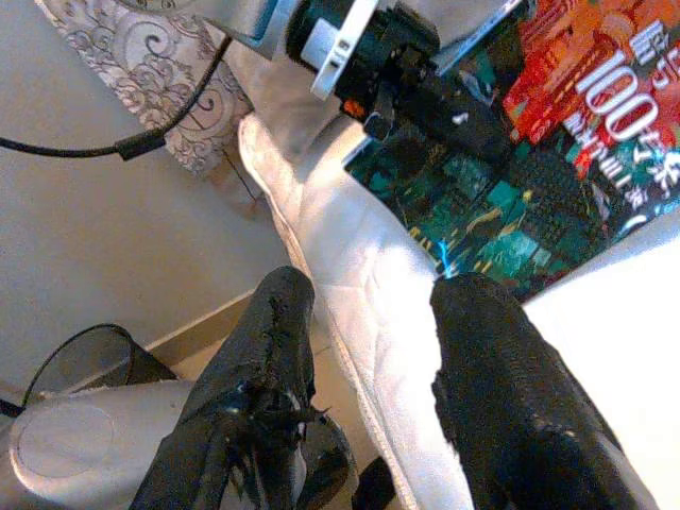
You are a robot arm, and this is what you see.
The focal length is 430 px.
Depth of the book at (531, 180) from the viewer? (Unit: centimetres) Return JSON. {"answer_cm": 23.7}
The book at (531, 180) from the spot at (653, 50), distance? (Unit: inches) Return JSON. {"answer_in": 3.0}
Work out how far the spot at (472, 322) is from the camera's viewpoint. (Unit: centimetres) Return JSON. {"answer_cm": 7.7}
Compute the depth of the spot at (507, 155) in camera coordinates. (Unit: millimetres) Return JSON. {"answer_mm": 236}
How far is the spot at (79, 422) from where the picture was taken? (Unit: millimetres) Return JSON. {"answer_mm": 268}
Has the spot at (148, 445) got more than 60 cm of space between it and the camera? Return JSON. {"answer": false}
